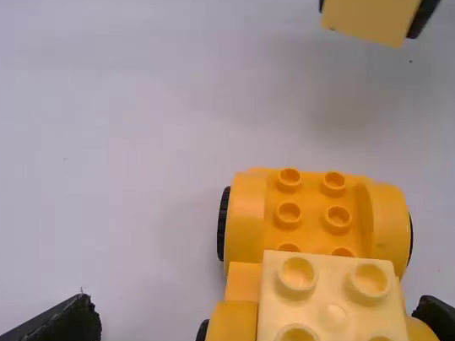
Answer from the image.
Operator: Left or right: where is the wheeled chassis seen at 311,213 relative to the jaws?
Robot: Right.
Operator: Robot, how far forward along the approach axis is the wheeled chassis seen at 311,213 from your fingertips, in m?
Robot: About 0.027 metres.
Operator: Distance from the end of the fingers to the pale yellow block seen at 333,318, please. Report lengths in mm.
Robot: About 30 millimetres.
